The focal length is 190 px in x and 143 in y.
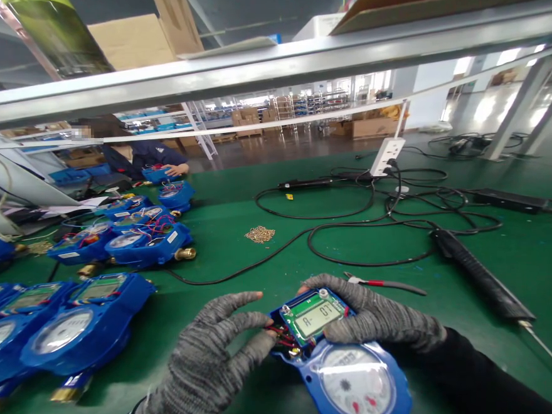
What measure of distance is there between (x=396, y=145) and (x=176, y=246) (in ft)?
2.386

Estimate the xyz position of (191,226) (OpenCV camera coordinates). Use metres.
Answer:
(-0.283, 0.084, 0.657)

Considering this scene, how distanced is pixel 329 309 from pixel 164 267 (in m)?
0.424

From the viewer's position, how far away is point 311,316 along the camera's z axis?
0.227 meters

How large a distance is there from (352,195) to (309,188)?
16.7 centimetres

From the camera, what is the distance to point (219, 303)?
22.6 centimetres

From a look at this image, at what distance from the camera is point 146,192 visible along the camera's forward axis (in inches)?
45.14

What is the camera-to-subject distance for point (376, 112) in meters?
4.685

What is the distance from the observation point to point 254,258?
460 mm

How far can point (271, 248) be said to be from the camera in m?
0.484

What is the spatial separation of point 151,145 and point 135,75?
3.746 ft

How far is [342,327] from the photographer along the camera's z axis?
0.199m

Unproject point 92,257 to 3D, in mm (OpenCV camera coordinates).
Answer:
(-454, 163, 489)

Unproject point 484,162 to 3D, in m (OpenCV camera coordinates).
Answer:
(0.893, -0.252, 0.812)

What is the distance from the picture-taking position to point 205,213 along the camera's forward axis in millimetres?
757

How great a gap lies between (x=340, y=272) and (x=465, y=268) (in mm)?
206

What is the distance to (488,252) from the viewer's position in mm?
381

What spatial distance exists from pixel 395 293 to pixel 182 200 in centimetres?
70.5
